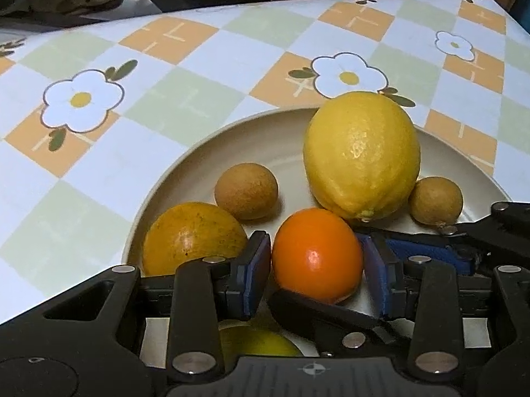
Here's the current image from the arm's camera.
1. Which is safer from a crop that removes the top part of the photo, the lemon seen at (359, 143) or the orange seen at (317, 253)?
the orange
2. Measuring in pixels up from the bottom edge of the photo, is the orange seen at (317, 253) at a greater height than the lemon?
no
